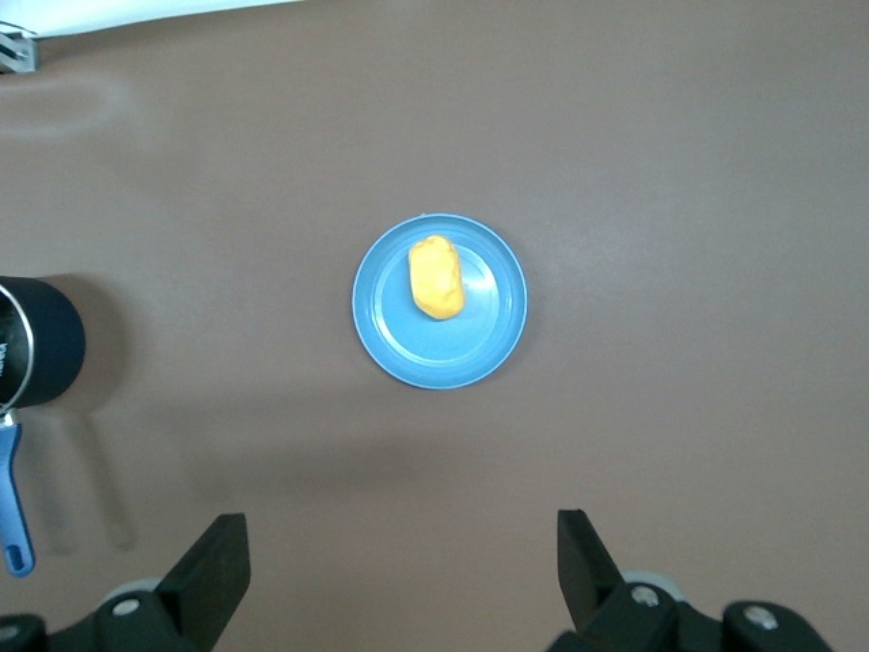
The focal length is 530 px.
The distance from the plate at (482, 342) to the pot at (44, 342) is 49.2 cm.
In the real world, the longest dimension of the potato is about 9.0 cm.
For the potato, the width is 5.4 cm.
